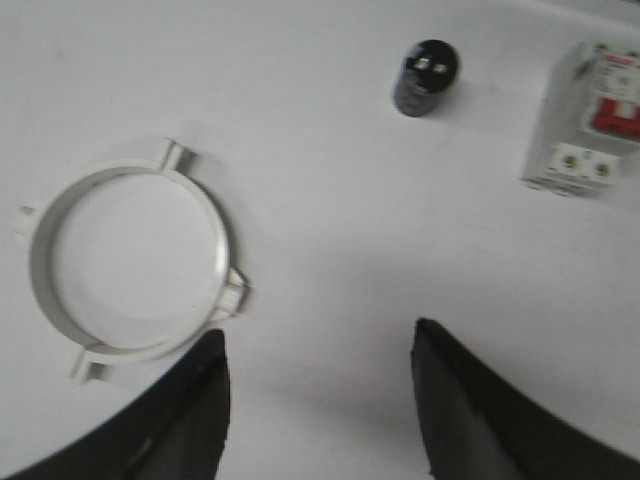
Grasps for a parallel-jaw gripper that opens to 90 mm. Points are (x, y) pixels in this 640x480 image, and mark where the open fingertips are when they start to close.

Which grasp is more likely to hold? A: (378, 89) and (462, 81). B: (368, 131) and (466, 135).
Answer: A

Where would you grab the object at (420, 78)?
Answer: [[383, 66], [459, 108]]

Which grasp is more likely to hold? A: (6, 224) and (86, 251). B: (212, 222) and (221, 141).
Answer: A

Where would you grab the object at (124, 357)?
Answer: [[123, 380], [127, 329]]

